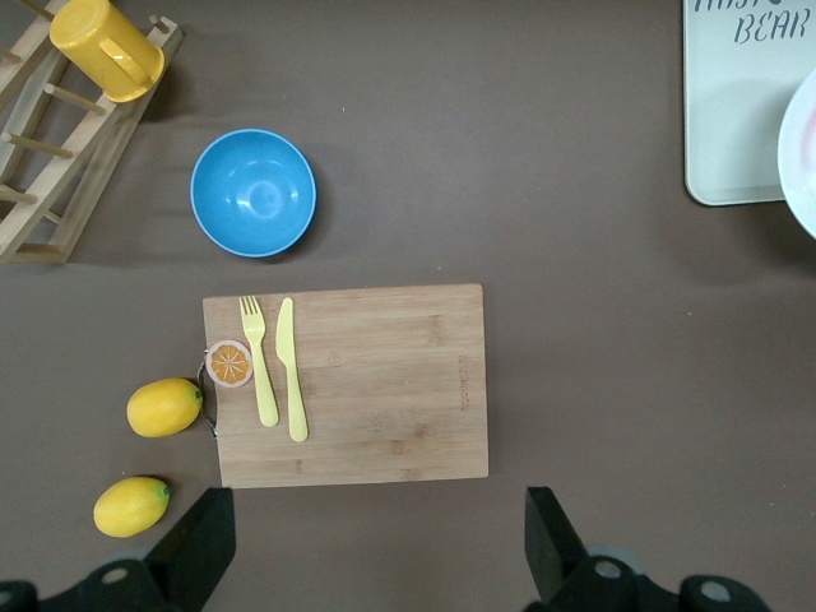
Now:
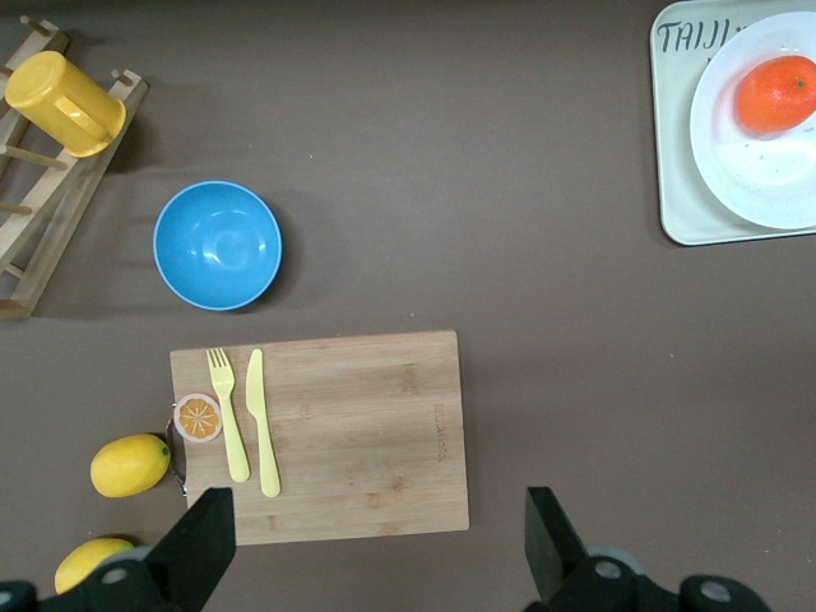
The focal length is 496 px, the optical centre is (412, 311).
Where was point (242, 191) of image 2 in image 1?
[278, 140]
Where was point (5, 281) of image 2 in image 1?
[43, 226]
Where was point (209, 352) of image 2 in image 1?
[241, 300]
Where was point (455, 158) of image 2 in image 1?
[486, 114]
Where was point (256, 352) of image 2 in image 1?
[287, 301]
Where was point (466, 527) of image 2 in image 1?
[485, 474]
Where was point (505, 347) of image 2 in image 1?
[529, 302]
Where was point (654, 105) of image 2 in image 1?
[684, 65]
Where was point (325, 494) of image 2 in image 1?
[351, 440]
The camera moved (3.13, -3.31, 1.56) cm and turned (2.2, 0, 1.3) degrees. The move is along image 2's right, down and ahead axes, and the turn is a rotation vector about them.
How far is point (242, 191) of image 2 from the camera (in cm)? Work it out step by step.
Match in image 1: (278, 140)
Lens distortion: small
With the camera's turn undone = (278, 140) rotated by (-2.2, 0, -1.3) degrees = (276, 164)
Shift in x = 276 − 242 = 34 px
Pixels from centre = 276 − 412 = -136 px
Depth = (focal length × move right − pixels from centre × move ahead) ÷ shift = (496 × 3.13 − (-136) × 1.56) ÷ 34 = (1552.48 − (-212.16)) ÷ 34 = 1764.64 ÷ 34 = 51.9 cm
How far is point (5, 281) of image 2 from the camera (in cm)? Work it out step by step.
Match in image 1: (43, 226)
Lens distortion: small
With the camera's turn undone = (43, 226) rotated by (-2.2, 0, -1.3) degrees = (43, 254)
Shift in x = 43 − 5 = 38 px
Pixels from centre = 43 − 412 = -369 px
Depth = (focal length × move right − pixels from centre × move ahead) ÷ shift = (496 × 3.13 − (-369) × 1.56) ÷ 38 = (1552.48 − (-575.64)) ÷ 38 = 2128.12 ÷ 38 = 56.0 cm
